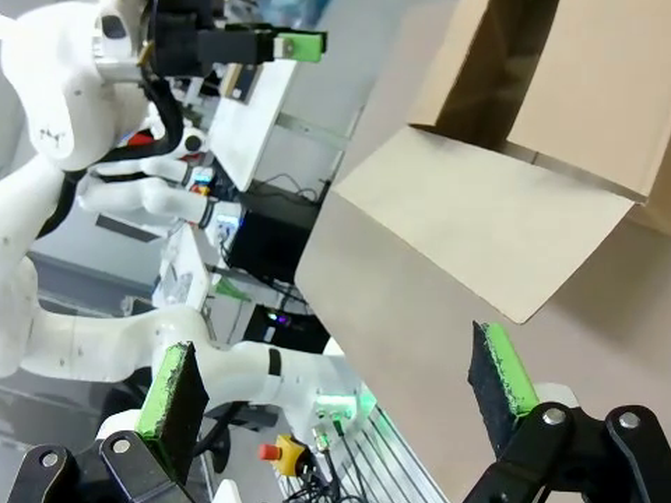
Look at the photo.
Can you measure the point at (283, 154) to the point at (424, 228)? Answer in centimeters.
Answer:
299.0
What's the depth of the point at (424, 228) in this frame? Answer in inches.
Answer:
17.5
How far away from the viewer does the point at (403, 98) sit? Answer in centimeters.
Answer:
85.1
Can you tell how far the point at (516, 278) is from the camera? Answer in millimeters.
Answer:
342
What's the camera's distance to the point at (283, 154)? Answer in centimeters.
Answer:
333.7
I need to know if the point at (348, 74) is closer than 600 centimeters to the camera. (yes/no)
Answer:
yes
